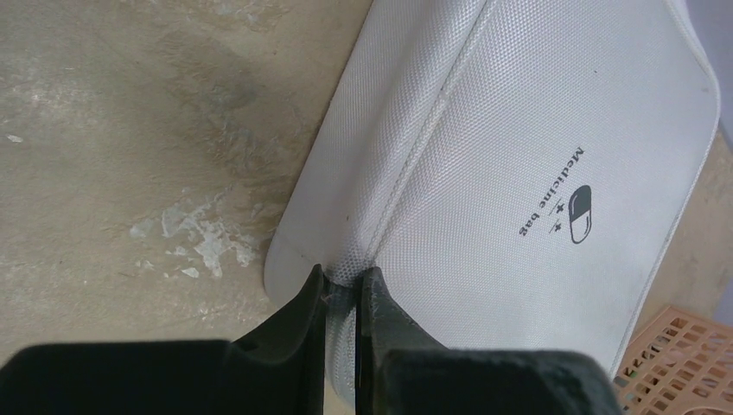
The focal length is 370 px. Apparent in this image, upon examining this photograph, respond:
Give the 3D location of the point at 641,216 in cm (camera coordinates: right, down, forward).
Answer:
(18.4, 0.4, 25.0)

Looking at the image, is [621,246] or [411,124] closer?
[411,124]

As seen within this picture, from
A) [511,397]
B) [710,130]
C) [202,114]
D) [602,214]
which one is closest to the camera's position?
[511,397]

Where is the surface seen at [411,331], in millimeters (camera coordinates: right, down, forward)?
(9, 27, 85)

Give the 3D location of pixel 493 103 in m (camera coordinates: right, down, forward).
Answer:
(0.053, -0.047, 0.161)

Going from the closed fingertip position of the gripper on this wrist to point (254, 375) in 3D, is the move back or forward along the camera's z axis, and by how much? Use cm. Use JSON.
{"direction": "back", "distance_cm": 10.5}

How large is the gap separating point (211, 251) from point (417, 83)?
13.3cm

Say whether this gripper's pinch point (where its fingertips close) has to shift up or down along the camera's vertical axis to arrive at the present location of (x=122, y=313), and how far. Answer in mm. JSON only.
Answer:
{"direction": "down", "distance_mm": 25}

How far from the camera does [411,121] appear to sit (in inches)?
5.55

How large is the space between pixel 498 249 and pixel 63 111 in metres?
0.20

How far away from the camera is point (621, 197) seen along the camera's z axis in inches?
9.23

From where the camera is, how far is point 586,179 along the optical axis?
0.692ft

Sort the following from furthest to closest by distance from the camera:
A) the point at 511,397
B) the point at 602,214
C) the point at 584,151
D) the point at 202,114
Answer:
the point at 602,214, the point at 584,151, the point at 202,114, the point at 511,397

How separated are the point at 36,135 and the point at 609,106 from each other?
0.901 feet

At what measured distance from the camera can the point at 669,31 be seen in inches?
8.43

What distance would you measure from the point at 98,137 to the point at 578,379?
19.0 cm

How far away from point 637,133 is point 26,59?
0.31 m

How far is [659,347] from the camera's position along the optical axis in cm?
49.0

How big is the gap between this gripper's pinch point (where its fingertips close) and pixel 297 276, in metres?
0.04

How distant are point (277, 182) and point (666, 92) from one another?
0.24 metres

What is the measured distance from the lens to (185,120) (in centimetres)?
17.3

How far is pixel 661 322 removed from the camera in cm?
51.8

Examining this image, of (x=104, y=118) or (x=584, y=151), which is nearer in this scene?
(x=104, y=118)

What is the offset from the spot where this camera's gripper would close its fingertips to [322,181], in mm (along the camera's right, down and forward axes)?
(-15, -38, 22)

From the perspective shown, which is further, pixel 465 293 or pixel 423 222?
pixel 465 293

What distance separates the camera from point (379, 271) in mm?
135

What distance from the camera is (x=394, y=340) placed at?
7.8 centimetres
